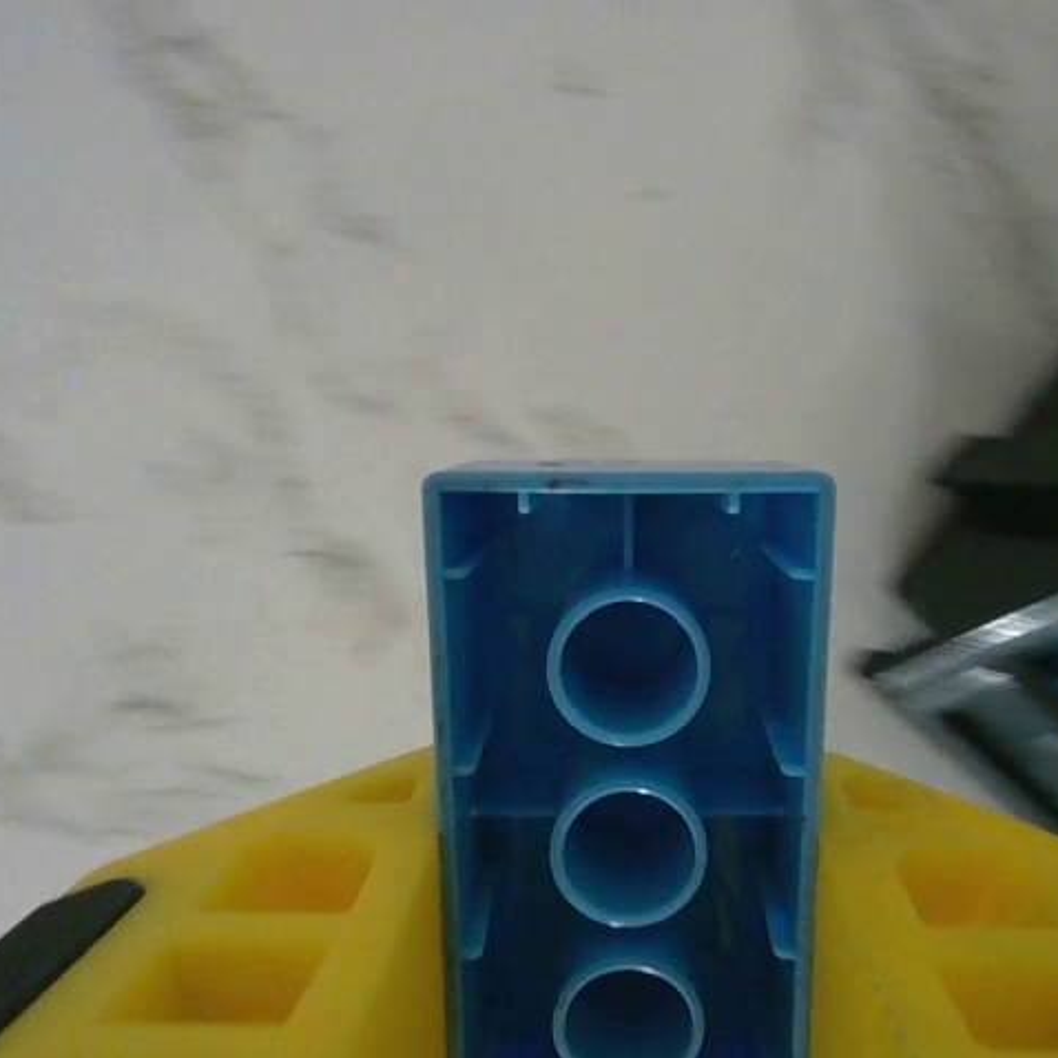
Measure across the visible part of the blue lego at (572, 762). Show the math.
True size ~ 3.0 cm
Edge pixels: (439, 762), (820, 762)
Size in the image = 820 - 439 = 381 px
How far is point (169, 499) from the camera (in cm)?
15.7
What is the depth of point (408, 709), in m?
0.173
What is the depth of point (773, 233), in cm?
19.1
